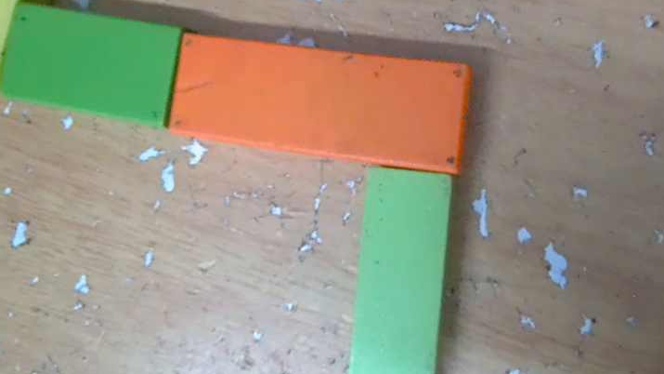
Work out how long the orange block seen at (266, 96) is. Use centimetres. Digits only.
8.8

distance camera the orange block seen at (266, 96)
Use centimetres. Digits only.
18.4

